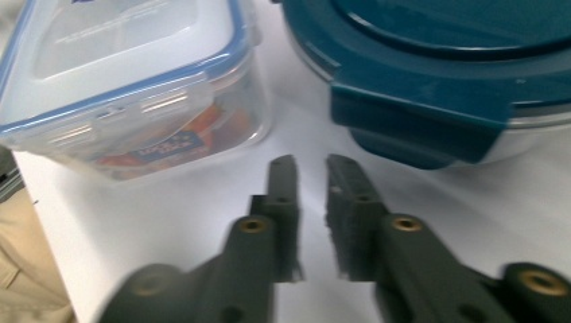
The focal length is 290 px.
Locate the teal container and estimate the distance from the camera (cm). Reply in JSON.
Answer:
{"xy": [445, 74], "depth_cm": 8.8}

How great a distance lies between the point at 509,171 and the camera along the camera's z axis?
0.445 ft

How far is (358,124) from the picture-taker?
0.319 feet

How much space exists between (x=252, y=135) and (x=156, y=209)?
7.0 centimetres

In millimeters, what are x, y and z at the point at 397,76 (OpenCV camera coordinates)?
(35, -26, 91)

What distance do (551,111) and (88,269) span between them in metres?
0.21

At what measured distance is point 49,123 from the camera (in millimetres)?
124

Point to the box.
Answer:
[127,74]

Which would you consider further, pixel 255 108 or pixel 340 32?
pixel 255 108

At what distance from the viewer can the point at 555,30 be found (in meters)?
0.09

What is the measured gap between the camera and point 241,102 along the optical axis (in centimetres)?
14.6

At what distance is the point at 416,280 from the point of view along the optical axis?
2.05 inches

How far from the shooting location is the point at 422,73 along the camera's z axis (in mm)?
90

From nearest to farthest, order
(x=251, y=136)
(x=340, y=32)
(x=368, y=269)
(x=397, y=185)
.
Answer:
(x=368, y=269) → (x=340, y=32) → (x=397, y=185) → (x=251, y=136)

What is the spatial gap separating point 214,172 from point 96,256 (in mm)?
80

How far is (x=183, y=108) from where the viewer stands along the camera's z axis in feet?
0.43

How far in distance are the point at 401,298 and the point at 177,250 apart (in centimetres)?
12.6

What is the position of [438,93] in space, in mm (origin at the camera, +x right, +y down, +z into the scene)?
(45, -20, 85)

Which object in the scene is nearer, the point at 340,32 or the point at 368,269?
the point at 368,269
